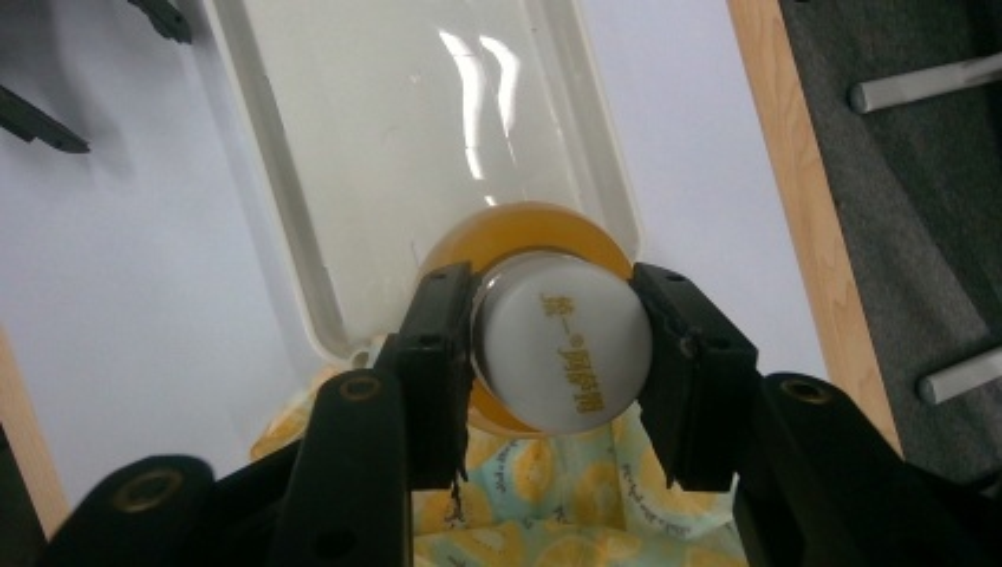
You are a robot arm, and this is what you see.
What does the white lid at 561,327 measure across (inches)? That'd be about 1.2 inches.
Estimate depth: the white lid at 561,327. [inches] Around 3.5 inches.
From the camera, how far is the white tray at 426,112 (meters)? The white tray at 426,112 sits about 0.321 meters away.
